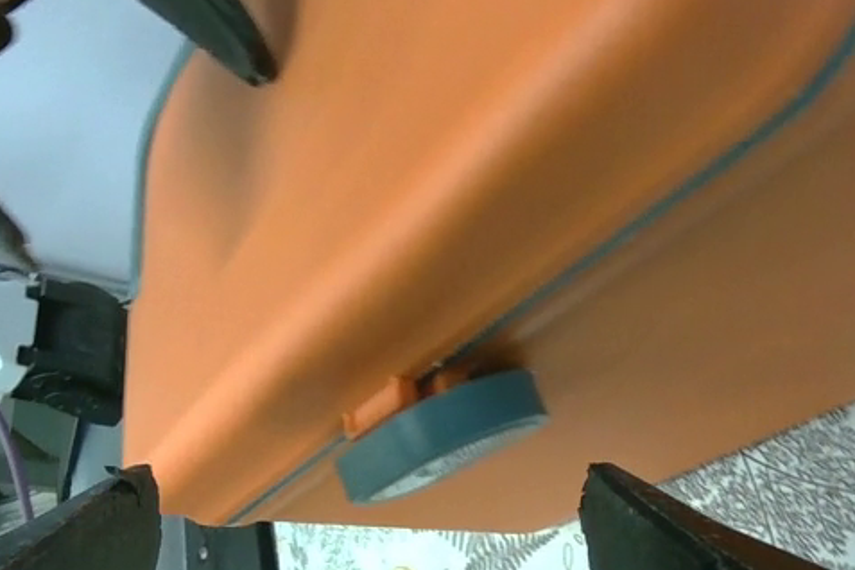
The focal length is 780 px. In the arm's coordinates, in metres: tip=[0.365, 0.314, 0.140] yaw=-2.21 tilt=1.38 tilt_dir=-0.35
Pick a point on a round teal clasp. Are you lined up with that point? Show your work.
Round teal clasp: pixel (441, 434)
Where the gripper would land if it went straight down: (370, 475)
Gap right in the picture ≈ 0.020 m
Gap up in the picture ≈ 0.004 m
Picture right, in the arm's axes = (cos(yaw), sin(yaw)) = (cos(-2.21), sin(-2.21)) = (-0.597, -0.803)
Picture up, in the arm's axes = (-sin(yaw), cos(yaw)) = (0.803, -0.597)
Move = gap right × picture right + gap up × picture up = 0.020 × (-0.597, -0.803) + 0.004 × (0.803, -0.597) = (-0.009, -0.018) m
Goal = tip + move = (0.365, 0.314) + (-0.009, -0.018) = (0.356, 0.296) m
Length of the move = √((-0.009)² + (-0.018)²) = 0.02012 m
Lined up (within 0.02 m)? 0.02012 ≥ 0.02, so no
